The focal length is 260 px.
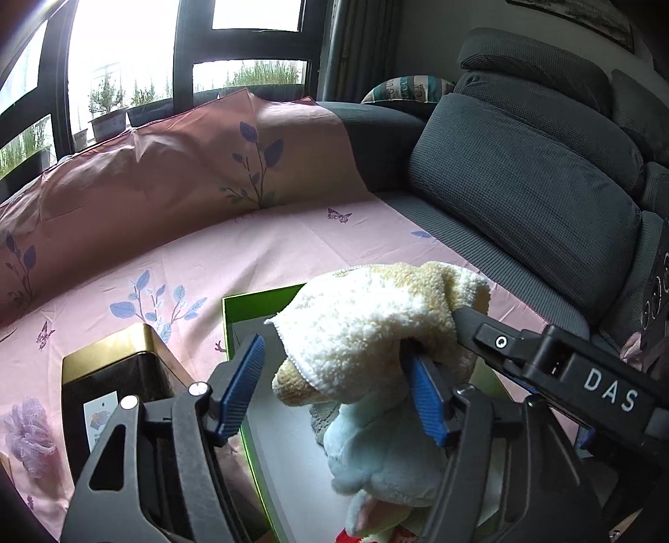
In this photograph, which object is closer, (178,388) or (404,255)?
(178,388)

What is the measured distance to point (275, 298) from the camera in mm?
236

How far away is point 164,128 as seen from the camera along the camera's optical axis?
366 mm

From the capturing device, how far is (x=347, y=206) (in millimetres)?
529

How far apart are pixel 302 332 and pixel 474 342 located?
0.08 metres

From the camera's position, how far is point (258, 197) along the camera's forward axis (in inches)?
18.71

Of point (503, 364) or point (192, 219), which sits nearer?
point (503, 364)

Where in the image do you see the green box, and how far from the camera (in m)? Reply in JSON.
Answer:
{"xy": [259, 301], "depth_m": 0.231}

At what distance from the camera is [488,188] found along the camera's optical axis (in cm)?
49.0

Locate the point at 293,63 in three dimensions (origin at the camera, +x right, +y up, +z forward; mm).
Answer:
(-211, 1054, 954)

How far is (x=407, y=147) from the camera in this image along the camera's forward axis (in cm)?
65.1

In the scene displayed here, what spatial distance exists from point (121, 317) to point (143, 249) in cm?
15.4

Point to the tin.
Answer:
(113, 376)

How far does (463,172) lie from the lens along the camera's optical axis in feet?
1.74

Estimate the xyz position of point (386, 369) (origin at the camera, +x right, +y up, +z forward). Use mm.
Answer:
(24, -45, 113)

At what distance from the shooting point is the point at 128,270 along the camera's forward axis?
319mm

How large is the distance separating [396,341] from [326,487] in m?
0.15

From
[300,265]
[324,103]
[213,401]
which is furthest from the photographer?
[324,103]

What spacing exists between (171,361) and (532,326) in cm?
47.8
